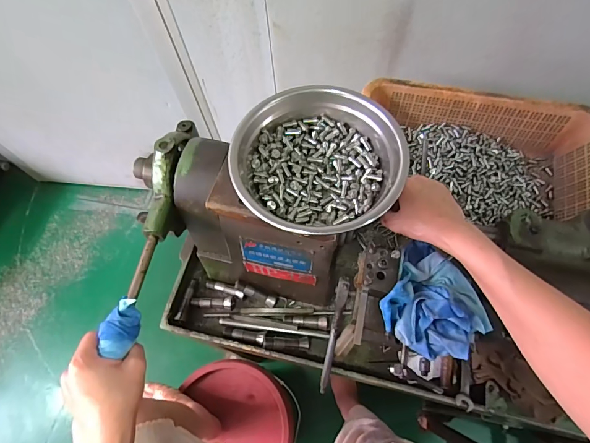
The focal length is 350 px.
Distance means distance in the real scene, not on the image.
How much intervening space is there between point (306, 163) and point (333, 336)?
0.894ft

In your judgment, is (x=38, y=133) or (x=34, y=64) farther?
(x=38, y=133)

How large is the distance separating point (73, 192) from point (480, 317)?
1.704 metres

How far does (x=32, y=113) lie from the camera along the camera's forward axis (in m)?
1.156

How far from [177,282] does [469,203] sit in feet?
1.783

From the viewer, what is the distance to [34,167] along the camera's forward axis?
1463mm

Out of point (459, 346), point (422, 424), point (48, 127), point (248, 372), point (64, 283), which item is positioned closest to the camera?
point (459, 346)

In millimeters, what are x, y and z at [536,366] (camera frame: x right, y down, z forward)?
(213, 128, 306)

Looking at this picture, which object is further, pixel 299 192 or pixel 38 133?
pixel 38 133

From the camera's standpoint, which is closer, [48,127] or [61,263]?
[48,127]

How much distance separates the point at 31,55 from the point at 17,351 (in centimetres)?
105.4

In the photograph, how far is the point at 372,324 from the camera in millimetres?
398

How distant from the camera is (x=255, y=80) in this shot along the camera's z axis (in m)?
0.852

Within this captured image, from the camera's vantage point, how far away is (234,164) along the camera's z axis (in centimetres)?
33.9

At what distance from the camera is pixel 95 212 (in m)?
1.510

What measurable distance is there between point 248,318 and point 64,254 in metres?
1.216

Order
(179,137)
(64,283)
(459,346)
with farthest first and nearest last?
(64,283), (179,137), (459,346)

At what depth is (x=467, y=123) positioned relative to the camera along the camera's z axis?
0.663m

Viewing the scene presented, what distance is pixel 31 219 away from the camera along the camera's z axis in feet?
5.010

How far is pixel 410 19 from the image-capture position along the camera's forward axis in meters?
0.639

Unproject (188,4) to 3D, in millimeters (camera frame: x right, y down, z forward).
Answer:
(-215, -440, 703)

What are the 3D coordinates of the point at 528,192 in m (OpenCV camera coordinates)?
(0.439, -0.054, 0.651)

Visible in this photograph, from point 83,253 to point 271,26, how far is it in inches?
48.54
